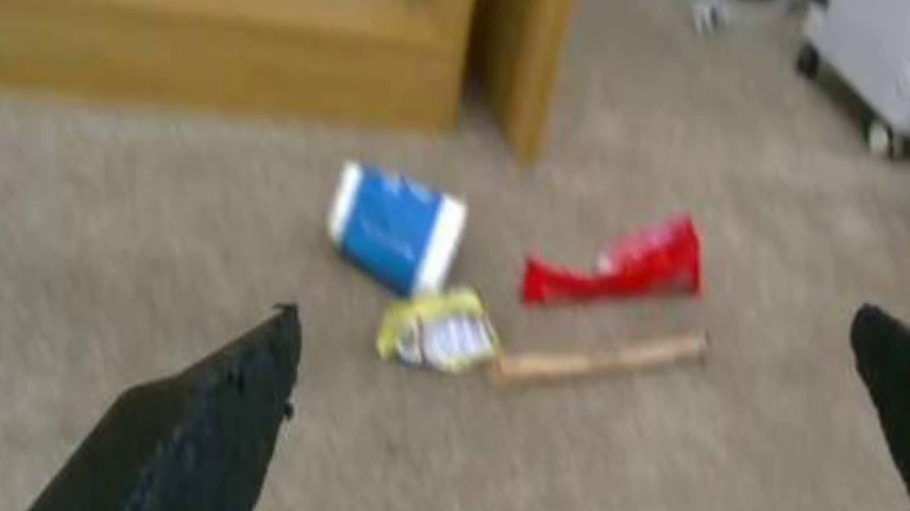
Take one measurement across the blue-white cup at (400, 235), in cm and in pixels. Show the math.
Real size ≈ 12.7 cm
Opposite edges: (330, 208), (453, 256)
Apparent size = sqrt((453 - 330)^2 + (256 - 208)^2) = 132 px
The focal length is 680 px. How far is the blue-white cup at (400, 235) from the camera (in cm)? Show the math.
Depth = focal length * real size / apparent size = 680 * 12.7 / 132 = 65.4 cm
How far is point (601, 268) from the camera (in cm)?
78.4
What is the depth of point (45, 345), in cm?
54.6
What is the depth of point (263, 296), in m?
0.647
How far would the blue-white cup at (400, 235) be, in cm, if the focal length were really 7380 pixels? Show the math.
Depth = focal length * real size / apparent size = 7380 * 12.7 / 132 = 710.0 cm
